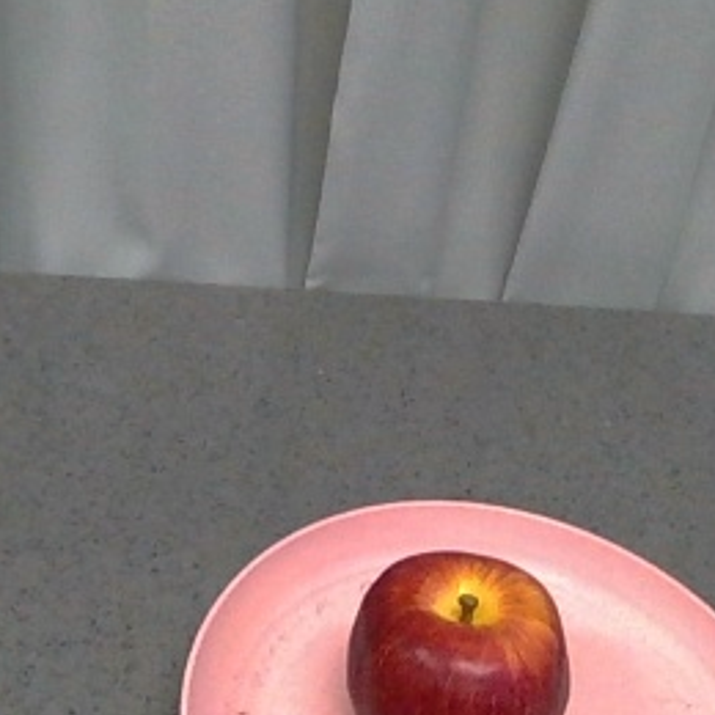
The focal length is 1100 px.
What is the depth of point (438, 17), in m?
0.601
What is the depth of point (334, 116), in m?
0.629
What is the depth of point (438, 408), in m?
0.604
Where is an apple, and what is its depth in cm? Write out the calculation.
Position in the image: (455, 636)
Opposite edges: (347, 675), (567, 675)
Apparent size = 567 − 347 = 220 px
Actual size ≈ 7.3 cm
Depth = focal length × actual size ÷ apparent size = 1100 × 7.3 ÷ 220 = 36.5 cm
